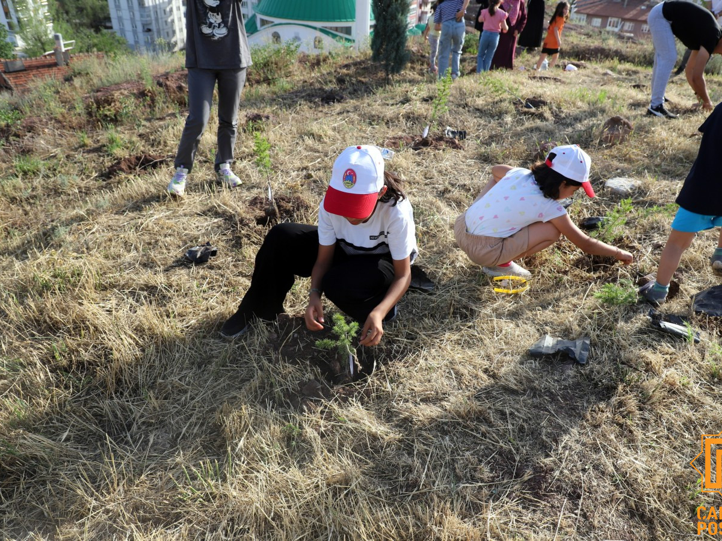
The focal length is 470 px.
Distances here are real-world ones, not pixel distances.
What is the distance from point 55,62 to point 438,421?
83.7 ft

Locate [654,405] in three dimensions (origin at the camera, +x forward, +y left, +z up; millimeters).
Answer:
(2159, -1370, -629)

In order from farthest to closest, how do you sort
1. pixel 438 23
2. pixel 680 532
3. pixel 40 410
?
1. pixel 438 23
2. pixel 40 410
3. pixel 680 532

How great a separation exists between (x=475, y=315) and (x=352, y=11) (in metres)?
21.6

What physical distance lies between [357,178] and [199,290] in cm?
152

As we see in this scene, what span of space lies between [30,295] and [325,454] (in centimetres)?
219

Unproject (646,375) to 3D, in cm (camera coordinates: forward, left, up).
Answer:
(229, -141, -52)

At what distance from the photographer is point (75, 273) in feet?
10.0

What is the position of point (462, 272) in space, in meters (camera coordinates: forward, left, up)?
(3.17, -0.69, -0.01)

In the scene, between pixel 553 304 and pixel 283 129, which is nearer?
pixel 553 304

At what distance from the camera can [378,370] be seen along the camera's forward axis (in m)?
2.50

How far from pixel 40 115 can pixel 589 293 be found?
7.73m

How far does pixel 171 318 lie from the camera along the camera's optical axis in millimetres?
2790

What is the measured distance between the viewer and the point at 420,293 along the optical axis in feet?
9.76

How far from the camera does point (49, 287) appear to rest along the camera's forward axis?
2.98 metres

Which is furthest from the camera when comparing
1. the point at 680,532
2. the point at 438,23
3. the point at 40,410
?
the point at 438,23

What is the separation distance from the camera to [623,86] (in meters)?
7.65

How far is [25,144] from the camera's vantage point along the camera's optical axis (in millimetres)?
5528

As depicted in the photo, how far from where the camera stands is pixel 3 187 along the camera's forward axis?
443cm

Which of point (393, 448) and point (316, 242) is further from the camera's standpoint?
point (316, 242)

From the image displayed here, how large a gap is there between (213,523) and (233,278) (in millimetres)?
1645

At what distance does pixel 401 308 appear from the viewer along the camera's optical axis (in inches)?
114

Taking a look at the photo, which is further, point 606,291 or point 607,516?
point 606,291
